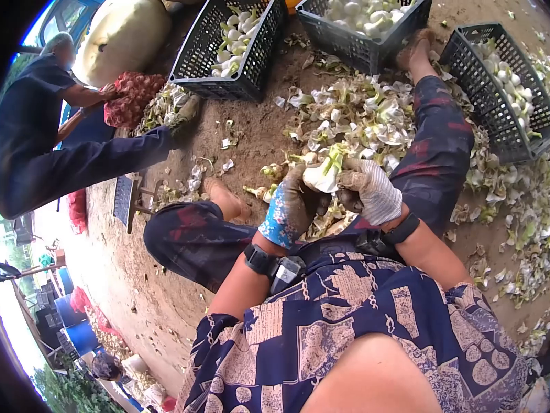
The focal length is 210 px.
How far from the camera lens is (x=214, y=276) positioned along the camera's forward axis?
0.368 m

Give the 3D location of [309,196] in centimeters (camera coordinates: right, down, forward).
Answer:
(5.5, -1.6, 33.5)

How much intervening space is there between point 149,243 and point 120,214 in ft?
2.476

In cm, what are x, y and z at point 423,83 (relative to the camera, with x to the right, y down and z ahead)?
(39.3, -34.3, 39.4)

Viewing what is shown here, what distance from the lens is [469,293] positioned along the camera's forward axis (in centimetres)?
18.8

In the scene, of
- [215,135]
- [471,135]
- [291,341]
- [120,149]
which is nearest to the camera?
[291,341]

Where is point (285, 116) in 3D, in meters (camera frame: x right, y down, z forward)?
(0.031, -0.313, 0.691)

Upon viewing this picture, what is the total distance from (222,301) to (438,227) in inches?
17.87

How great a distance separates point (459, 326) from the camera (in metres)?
0.135

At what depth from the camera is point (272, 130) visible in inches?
28.21

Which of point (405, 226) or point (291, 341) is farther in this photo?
point (405, 226)

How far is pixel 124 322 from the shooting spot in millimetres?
1422

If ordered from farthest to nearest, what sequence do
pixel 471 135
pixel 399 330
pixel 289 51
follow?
pixel 289 51, pixel 471 135, pixel 399 330

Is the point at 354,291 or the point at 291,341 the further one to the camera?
the point at 354,291

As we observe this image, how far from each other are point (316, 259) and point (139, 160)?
74.1 cm

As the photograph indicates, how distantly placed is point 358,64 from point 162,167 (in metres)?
0.960

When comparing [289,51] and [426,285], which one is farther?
[289,51]

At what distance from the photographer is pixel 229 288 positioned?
1.048 ft

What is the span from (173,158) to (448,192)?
1019 mm

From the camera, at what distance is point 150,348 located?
1309mm

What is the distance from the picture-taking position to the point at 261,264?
1.038ft

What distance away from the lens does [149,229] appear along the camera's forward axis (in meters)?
0.357

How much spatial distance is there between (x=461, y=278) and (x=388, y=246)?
0.470ft
